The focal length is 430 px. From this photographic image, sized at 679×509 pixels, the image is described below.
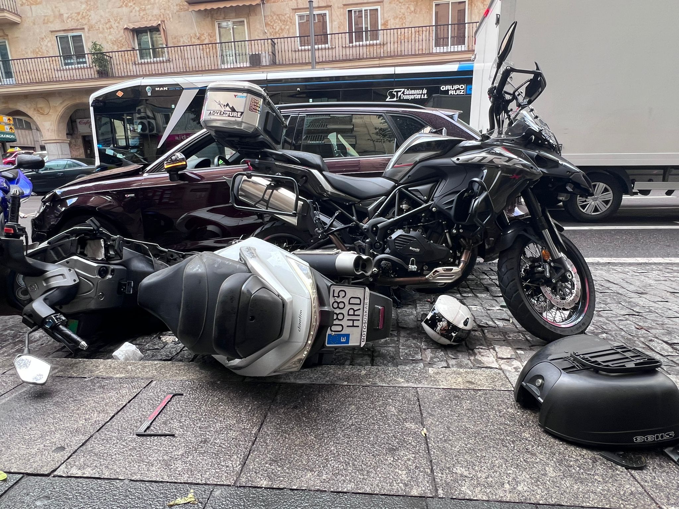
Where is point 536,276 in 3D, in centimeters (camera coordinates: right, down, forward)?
(142, 16, 308)

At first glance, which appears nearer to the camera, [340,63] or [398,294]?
[398,294]

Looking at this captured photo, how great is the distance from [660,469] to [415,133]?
4.09 meters

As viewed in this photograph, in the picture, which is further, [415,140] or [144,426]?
[415,140]

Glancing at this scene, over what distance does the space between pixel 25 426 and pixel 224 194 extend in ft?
9.28

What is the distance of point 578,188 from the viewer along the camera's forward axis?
2980 millimetres

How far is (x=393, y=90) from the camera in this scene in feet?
35.3

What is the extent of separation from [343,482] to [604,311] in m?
3.06

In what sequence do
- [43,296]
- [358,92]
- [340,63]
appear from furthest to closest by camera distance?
1. [340,63]
2. [358,92]
3. [43,296]

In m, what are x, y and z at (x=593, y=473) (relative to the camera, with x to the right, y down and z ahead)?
(1.04, 0.89, 1.75)

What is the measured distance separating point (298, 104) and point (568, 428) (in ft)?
14.8

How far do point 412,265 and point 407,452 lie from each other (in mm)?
1489

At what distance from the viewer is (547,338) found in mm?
2994

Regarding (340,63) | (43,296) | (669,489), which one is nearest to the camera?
(669,489)

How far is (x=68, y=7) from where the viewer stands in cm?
2408

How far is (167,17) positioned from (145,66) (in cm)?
300

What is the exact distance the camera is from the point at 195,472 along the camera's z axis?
71.3 inches

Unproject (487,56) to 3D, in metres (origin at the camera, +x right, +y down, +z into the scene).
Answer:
(2.78, -3.71, 8.03)

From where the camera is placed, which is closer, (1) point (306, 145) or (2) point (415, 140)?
(2) point (415, 140)

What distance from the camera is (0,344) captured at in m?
3.48

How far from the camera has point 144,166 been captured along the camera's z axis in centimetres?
495

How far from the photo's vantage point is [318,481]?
1.75m

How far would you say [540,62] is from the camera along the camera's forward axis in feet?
25.1
